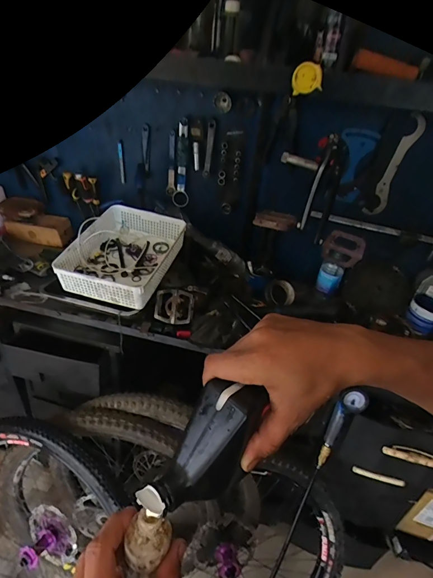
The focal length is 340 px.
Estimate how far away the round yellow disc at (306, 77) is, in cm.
70.0
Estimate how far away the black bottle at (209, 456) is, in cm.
29.6
